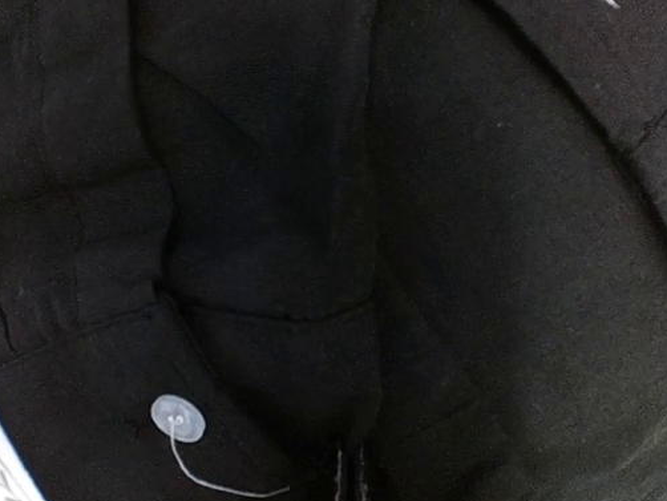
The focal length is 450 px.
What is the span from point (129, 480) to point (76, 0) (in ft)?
0.369

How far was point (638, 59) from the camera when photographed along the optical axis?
7.1 centimetres

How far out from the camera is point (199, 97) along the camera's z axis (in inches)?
3.28

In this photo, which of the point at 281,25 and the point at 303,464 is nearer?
the point at 281,25

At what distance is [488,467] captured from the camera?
96 mm

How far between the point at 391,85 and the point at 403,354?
54mm

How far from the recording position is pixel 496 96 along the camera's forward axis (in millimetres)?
76

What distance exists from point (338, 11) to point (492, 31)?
0.029 metres

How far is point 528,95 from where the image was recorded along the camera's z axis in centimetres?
7.5

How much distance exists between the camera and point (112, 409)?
9.5 centimetres

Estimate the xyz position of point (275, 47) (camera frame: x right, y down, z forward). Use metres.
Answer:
(-0.011, -0.038, 0.078)

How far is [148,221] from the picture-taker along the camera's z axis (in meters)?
0.087

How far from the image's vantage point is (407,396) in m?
0.094

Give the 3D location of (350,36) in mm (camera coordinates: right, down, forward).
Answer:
(3, -39, 76)

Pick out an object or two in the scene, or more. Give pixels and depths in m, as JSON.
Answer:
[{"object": "pale cuff button", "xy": [177, 417], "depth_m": 0.094}]

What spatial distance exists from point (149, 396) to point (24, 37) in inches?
3.33
